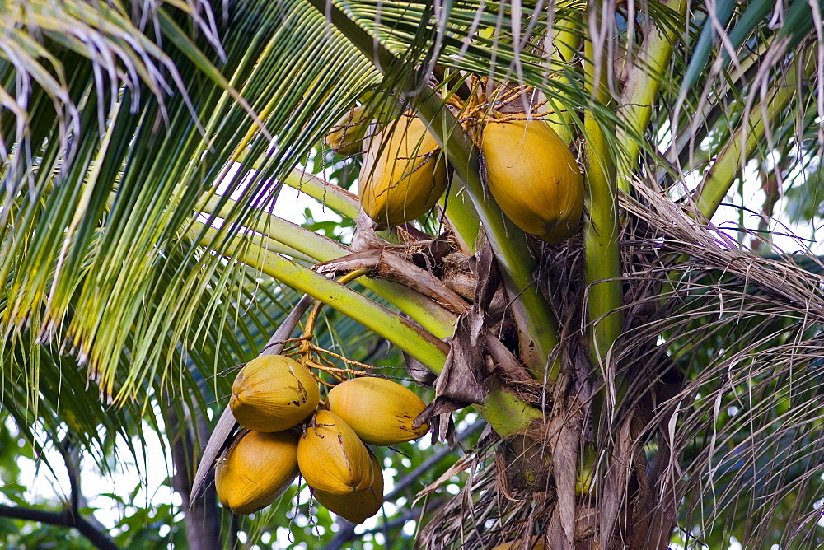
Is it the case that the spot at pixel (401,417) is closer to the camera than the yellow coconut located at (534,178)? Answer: Nope
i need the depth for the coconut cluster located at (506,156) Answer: Estimated at 219.8 centimeters.
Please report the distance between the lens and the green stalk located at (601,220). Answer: The depth is 248.1 centimeters.
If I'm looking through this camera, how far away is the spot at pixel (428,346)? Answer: Close to 267.3 centimeters.
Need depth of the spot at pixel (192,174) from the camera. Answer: Its depth is about 203.0 centimeters.
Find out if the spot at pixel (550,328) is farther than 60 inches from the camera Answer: Yep
